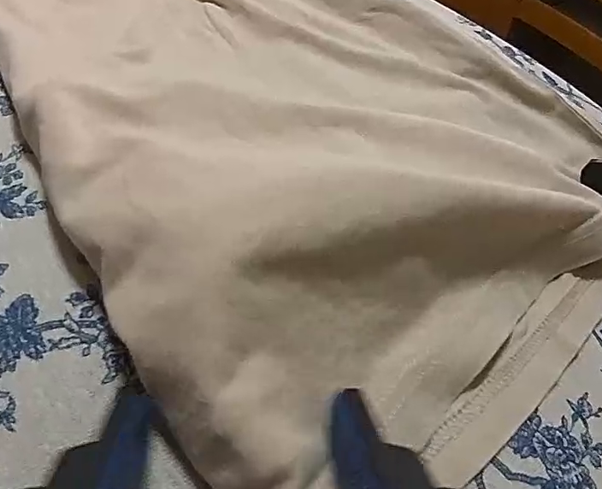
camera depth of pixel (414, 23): 26.9 centimeters
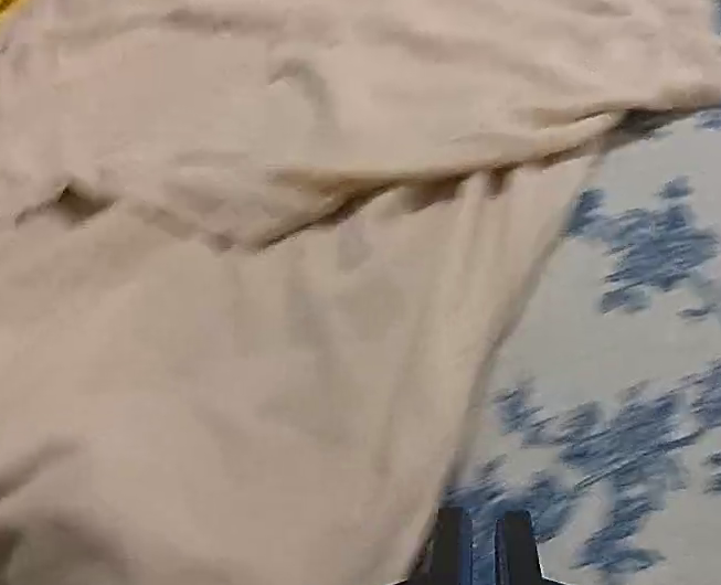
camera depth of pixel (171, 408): 18.1 centimeters
